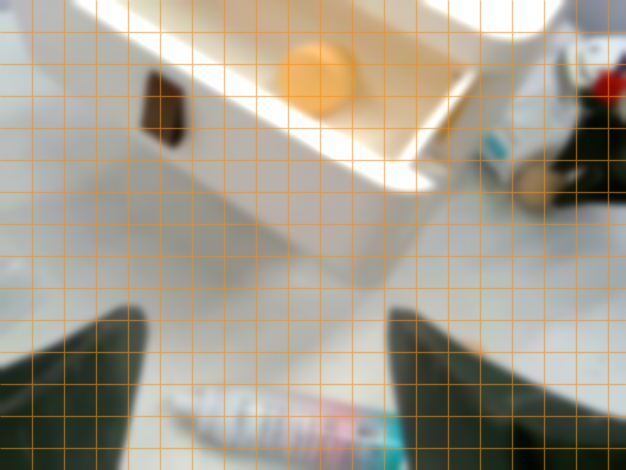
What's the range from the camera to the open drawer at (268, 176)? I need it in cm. 27.1 centimetres
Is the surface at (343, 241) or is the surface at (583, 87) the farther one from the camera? the surface at (583, 87)
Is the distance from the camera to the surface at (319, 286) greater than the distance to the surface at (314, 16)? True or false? true
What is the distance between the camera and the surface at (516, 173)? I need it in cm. 54.9 centimetres
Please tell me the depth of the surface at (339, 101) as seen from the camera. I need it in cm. 33.6 centimetres
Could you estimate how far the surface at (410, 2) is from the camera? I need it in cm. 27.7 centimetres
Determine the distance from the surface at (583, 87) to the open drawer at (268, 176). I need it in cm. 27.1 centimetres
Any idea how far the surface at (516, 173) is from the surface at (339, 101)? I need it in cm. 28.1 centimetres
